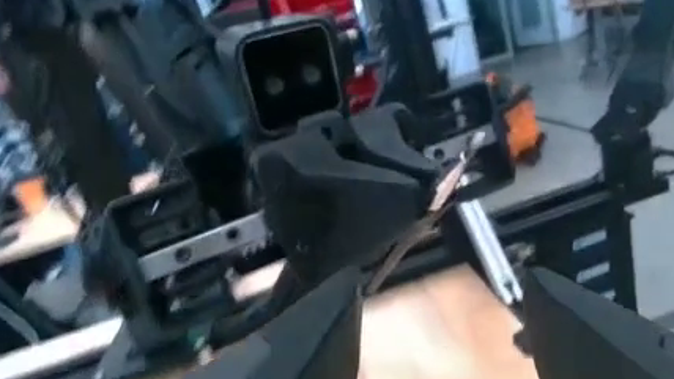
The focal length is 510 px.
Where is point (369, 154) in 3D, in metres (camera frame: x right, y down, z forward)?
(0.013, -0.013, 0.194)

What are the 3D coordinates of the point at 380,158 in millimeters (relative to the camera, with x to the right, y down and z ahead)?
(16, -11, 185)

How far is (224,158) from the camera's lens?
0.316 m

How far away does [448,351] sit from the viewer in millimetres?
444

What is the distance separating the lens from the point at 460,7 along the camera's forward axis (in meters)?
4.622

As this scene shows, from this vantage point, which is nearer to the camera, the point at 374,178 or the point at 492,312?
the point at 374,178

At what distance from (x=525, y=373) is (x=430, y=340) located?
10.2 cm

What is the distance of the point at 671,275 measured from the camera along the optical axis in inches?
66.34

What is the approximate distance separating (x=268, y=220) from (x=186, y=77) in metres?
0.132

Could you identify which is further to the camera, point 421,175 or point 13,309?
point 13,309

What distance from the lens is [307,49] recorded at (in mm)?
235

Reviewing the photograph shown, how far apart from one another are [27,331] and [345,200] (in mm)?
1973

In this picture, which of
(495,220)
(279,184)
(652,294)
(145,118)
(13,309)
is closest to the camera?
(279,184)

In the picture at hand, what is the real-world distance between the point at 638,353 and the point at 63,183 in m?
0.510

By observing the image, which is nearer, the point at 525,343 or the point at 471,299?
the point at 525,343

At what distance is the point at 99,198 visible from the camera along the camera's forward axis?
49.4 cm

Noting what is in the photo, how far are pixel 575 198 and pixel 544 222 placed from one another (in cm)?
6.4

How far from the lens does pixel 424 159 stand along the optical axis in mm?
171

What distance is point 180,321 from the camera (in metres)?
0.579

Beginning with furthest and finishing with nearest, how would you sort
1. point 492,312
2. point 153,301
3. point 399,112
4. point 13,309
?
point 13,309
point 153,301
point 492,312
point 399,112

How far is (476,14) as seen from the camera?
15.151 ft

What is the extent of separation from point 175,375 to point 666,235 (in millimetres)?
2074

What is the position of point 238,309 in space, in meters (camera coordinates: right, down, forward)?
(-0.111, 0.137, 0.597)
